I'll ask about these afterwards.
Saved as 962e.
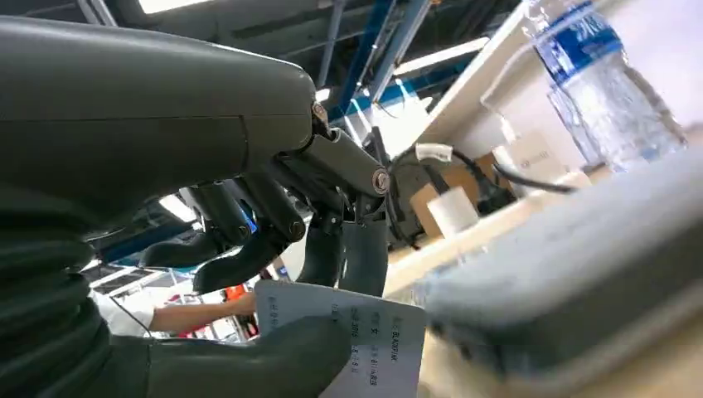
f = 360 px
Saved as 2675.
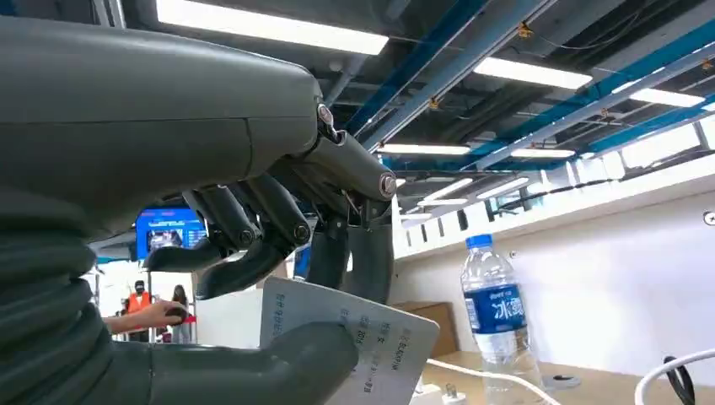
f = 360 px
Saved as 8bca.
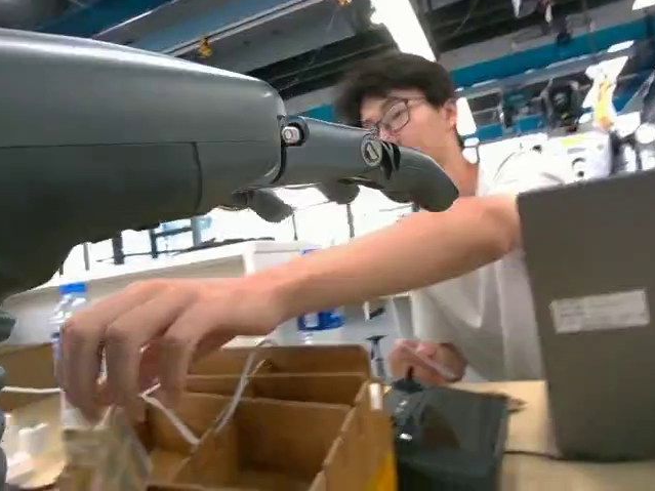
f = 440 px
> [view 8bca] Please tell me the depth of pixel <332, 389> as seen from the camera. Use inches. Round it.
13 inches.
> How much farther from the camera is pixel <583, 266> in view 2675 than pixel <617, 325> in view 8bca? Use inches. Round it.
10 inches.
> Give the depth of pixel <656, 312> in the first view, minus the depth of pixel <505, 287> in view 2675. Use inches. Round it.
-13 inches.
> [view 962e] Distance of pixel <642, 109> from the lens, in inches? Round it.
12 inches.
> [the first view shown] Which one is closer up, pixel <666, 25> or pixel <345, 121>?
Pixel <666, 25>.
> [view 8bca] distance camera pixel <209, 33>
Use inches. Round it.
109 inches.
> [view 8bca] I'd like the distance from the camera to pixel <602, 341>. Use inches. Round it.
14 inches.
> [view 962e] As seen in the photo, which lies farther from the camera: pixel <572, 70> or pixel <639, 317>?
Pixel <572, 70>.
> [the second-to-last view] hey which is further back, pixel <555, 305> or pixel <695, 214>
Pixel <555, 305>.
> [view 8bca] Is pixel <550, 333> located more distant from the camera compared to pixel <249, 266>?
No.
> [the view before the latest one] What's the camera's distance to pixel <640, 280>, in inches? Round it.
20 inches.
